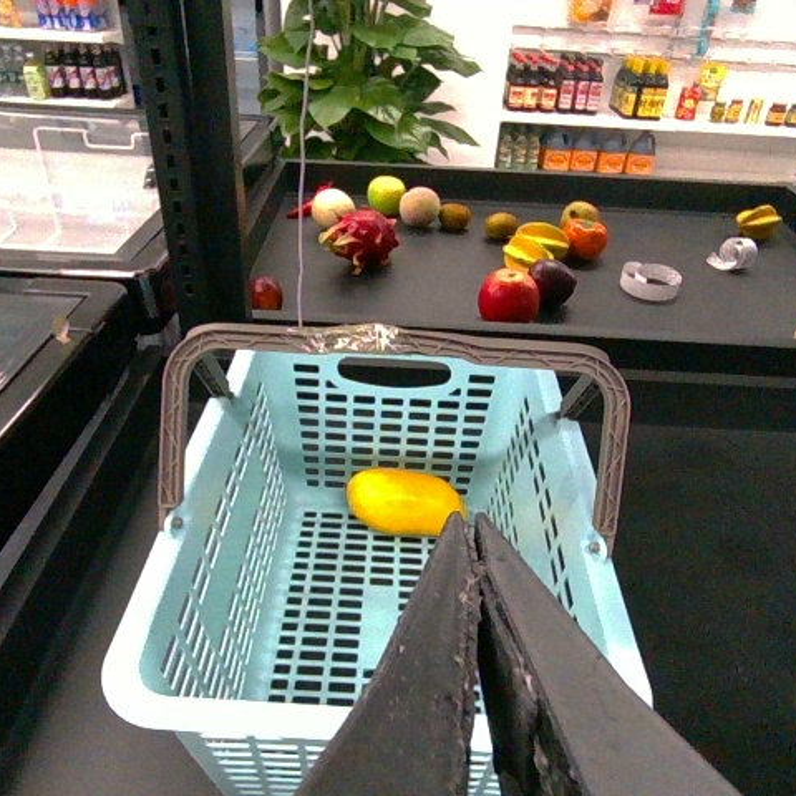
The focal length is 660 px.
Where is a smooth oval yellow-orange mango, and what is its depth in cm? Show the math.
Pixel: (397, 501)
Opposite edges: (349, 501), (461, 501)
Size in the image = 461 - 349 = 112 px
True size ≈ 11.5 cm
Depth = focal length · true size / size in the image = 660 · 11.5 / 112 = 67.8 cm
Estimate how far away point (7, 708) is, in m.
0.500
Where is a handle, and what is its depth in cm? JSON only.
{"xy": [373, 339], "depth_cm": 40.1}
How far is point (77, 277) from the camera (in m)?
0.809
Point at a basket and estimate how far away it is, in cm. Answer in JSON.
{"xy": [267, 601], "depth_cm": 60.5}
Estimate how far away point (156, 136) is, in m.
0.708
